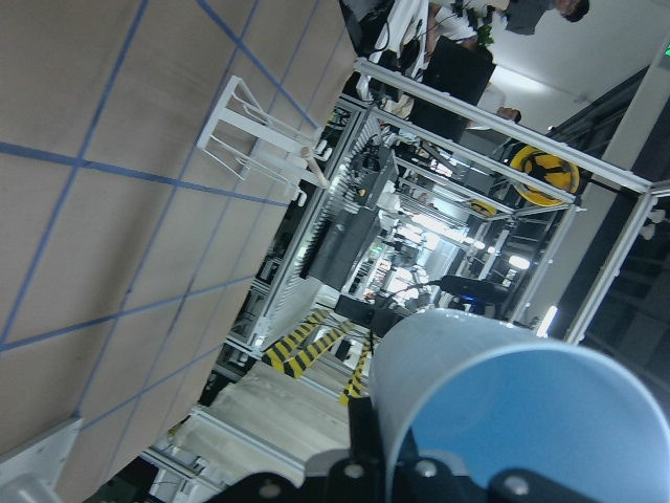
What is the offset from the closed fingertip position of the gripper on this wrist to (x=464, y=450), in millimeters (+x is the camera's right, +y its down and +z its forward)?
(37, 20, 31)

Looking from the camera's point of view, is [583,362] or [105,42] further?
[105,42]

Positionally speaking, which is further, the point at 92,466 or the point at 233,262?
the point at 233,262

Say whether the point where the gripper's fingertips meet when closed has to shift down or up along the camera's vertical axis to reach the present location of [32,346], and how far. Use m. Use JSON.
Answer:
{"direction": "down", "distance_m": 0.063}

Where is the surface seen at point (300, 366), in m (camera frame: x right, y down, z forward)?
(-0.168, 0.513, 2.209)

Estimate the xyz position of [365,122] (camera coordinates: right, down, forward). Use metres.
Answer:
(0.118, -0.553, 2.045)

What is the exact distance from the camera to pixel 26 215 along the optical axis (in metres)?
0.514

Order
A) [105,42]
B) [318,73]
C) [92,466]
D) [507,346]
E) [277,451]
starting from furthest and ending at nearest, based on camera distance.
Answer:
[277,451] → [318,73] → [92,466] → [105,42] → [507,346]

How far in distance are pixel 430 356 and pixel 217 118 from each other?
28.68 inches

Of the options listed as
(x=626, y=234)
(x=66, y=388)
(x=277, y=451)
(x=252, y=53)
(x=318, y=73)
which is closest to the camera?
(x=66, y=388)

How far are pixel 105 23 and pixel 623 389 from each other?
0.550m

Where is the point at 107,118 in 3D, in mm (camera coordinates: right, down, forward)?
(-267, -156, 563)

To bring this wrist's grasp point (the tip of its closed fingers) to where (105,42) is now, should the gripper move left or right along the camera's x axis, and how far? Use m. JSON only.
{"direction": "left", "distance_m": 0.255}

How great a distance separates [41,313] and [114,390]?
0.369 m

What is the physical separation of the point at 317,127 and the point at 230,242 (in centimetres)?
45.6

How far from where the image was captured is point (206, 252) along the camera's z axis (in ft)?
3.427

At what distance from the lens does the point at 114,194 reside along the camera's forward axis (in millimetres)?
644

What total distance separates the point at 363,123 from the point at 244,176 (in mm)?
1117

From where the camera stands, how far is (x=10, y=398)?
25.01 inches

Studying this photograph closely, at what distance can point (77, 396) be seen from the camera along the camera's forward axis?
802 mm

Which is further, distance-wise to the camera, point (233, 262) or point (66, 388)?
point (233, 262)

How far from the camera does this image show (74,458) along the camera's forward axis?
89.8cm

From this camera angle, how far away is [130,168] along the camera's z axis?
0.649 m

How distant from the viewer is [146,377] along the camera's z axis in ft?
3.449

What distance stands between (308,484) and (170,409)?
134.3cm

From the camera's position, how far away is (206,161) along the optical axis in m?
0.849

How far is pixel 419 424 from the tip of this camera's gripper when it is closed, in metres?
0.039
